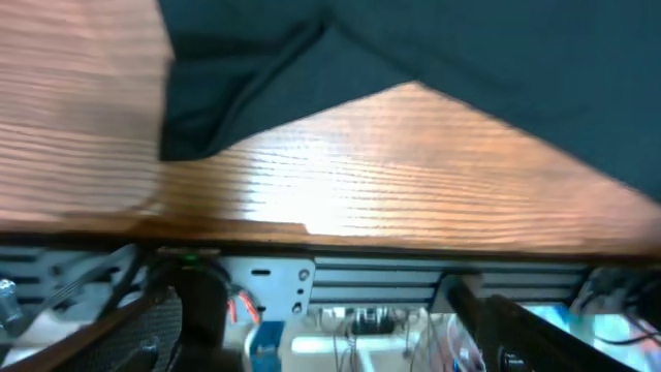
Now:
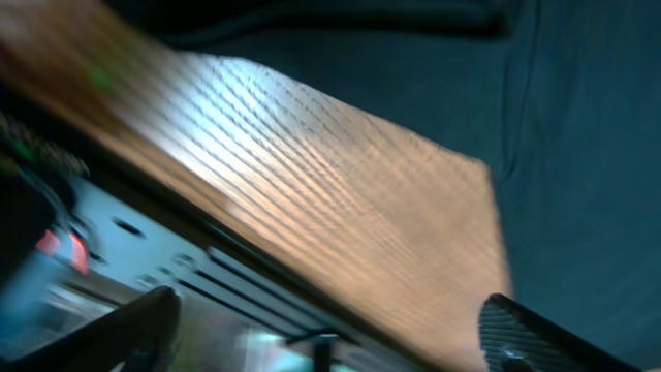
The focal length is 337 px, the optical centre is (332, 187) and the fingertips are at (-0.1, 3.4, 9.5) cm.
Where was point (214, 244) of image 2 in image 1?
[316, 254]
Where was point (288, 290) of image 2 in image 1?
[392, 259]
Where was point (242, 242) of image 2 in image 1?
[333, 247]
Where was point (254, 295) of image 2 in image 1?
[368, 278]
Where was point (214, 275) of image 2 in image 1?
[329, 278]
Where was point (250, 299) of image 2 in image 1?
[370, 284]
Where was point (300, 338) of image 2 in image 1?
[432, 298]
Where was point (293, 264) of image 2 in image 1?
[378, 241]
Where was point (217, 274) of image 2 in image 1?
[331, 276]
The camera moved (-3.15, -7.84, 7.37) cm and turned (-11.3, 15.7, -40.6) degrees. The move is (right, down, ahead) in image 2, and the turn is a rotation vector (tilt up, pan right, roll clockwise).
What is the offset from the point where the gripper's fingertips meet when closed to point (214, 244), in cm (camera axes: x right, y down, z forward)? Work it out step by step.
Match in image 1: (316, 254)
Lens distortion: small
Without the rotation = (316, 254) rotated by (11.3, -15.7, 40.6) degrees = (209, 133)
Parallax in y = 133 - 244 = -111 px
Pixels from centre = 133 - 187 = -54 px
Depth = (focal length * move down - pixels from centre * move ahead) / parallax = (337 * (-7.84) - (-54) * 7.37) / (-111) = (-2642.08 - (-397.98)) / (-111) = -2244.1 / (-111) = 20.2 cm
Right of the camera = (x - centre x) * depth / focal length = (214 - 332) * 20.2 / 337 = -7.1 cm
Down from the camera = (y - centre y) * depth / focal length = (244 - 187) * 20.2 / 337 = 3.4 cm
Offset = (right, down, depth) - fingertips = (-7.1, 3.4, 20.2) - (-0.1, 3.4, 9.5) = (-7.0, 0.0, 10.7) cm
Would the fingertips close on that exact spot? no
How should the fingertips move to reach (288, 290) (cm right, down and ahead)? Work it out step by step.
Match in image 1: (392, 259)
Lens distortion: small
Without the rotation = (392, 259) rotated by (11.3, -15.7, 40.6) degrees = (268, 186)
Parallax in y = 186 - 290 = -104 px
Pixels from centre = 186 - 187 = -1 px
Depth = (focal length * move down - pixels from centre * move ahead) / parallax = (337 * (-7.84) - (-1) * 7.37) / (-104) = (-2642.08 - (-7.37)) / (-104) = -2634.71 / (-104) = 25.3 cm
Right of the camera = (x - centre x) * depth / focal length = (288 - 332) * 25.3 / 337 = -3.3 cm
Down from the camera = (y - centre y) * depth / focal length = (290 - 187) * 25.3 / 337 = 7.7 cm
Offset = (right, down, depth) - fingertips = (-3.3, 7.7, 25.3) - (-0.1, 3.4, 9.5) = (-3.2, 4.3, 15.8) cm
Would the fingertips close on that exact spot? no
